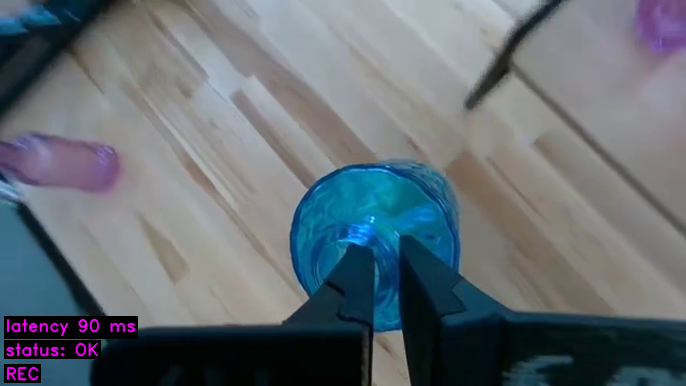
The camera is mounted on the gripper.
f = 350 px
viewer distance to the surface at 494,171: 392 mm
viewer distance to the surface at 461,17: 405 mm
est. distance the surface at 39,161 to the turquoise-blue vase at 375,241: 448 mm
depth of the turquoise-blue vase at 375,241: 100 mm
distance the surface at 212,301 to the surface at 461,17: 461 mm
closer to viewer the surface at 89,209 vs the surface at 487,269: the surface at 487,269
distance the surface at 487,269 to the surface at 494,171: 111 mm
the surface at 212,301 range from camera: 437 mm
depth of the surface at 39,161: 377 mm
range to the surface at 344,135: 421 mm
